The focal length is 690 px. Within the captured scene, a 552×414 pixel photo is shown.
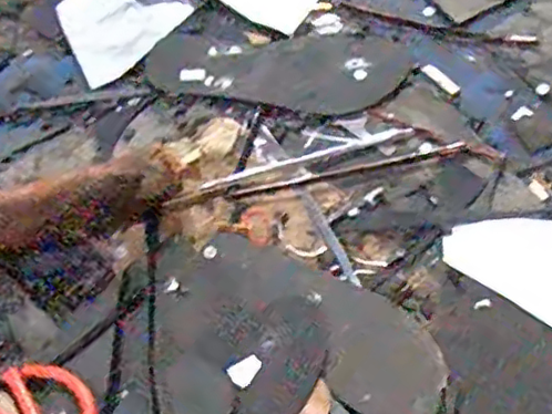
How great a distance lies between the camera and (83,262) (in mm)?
588

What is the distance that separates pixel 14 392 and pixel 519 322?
1.314ft

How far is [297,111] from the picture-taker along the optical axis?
66.4 cm

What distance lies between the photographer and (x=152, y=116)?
667mm

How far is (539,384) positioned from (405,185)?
0.672 feet

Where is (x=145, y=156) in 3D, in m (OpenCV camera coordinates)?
(-0.117, -0.045, 0.622)

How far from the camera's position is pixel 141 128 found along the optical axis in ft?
2.168

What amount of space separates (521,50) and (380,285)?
28.3cm

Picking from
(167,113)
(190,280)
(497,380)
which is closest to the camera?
(497,380)

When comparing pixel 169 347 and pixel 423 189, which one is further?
pixel 423 189

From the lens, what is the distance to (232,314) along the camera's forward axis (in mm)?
571

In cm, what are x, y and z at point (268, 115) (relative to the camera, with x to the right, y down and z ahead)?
(-0.7, -8.8, 66.4)

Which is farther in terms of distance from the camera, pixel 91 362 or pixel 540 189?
pixel 540 189

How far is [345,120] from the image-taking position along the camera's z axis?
659mm

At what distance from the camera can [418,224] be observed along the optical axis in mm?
607

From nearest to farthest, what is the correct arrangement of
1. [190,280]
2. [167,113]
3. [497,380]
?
[497,380] → [190,280] → [167,113]

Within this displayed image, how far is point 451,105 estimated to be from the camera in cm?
65.3

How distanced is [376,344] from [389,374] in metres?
0.027

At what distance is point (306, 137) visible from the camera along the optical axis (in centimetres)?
65.5

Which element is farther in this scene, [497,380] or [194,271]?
[194,271]

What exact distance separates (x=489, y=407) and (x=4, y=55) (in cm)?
57.5

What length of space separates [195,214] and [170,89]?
0.144 meters

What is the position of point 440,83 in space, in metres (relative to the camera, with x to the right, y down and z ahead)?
(0.161, -0.121, 0.668)
